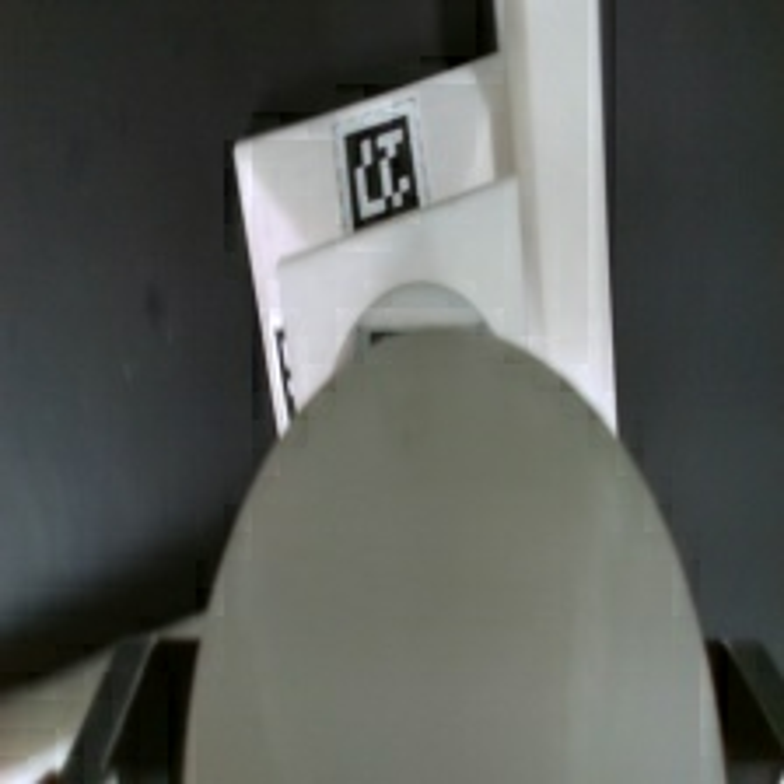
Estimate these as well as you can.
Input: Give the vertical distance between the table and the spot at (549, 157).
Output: 3.0 cm
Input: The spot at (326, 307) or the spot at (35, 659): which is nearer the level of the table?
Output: the spot at (35, 659)
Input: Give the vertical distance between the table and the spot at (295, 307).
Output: 6.2 cm
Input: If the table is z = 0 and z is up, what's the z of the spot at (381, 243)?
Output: 6.2 cm
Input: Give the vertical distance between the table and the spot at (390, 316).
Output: 6.7 cm
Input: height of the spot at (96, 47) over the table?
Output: 0.0 cm
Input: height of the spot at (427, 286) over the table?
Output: 6.3 cm
